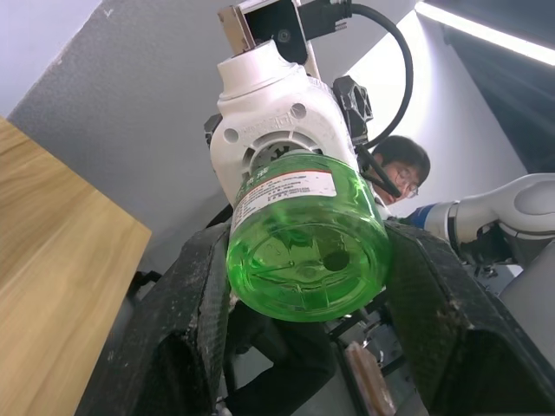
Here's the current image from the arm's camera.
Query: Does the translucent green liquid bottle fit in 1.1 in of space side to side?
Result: No
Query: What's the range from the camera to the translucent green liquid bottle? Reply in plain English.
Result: The depth is 4 in.
